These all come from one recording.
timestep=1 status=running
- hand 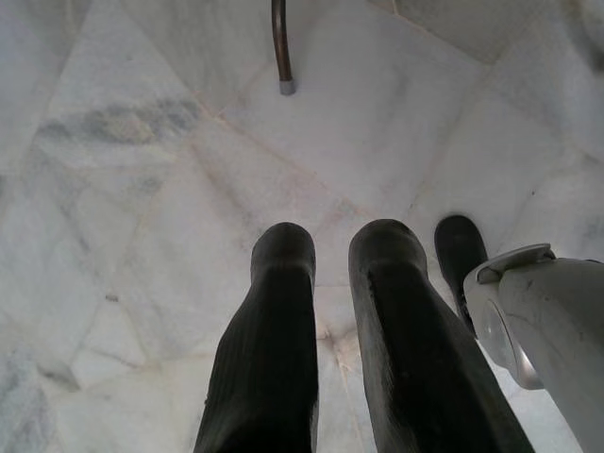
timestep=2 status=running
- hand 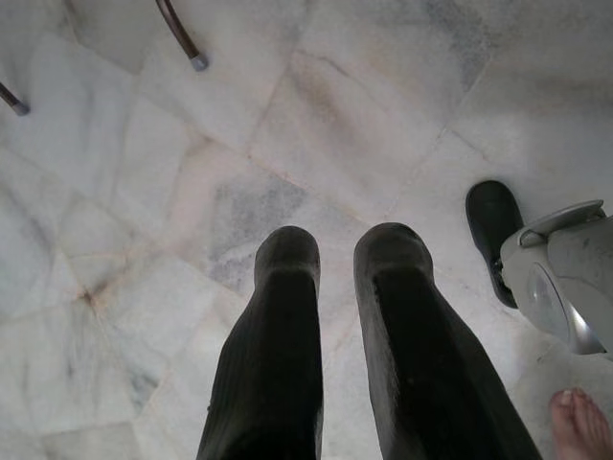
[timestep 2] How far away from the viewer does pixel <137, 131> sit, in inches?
Roughly 26.5 inches
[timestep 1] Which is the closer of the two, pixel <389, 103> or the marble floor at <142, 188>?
Pixel <389, 103>
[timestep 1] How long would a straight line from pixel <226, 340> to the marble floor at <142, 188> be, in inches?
Roughly 24.6 inches
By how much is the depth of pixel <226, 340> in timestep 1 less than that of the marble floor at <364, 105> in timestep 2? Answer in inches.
19.5 inches
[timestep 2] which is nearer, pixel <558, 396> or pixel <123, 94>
Pixel <558, 396>
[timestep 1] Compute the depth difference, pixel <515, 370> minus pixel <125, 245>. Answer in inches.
Roughly -15.8 inches
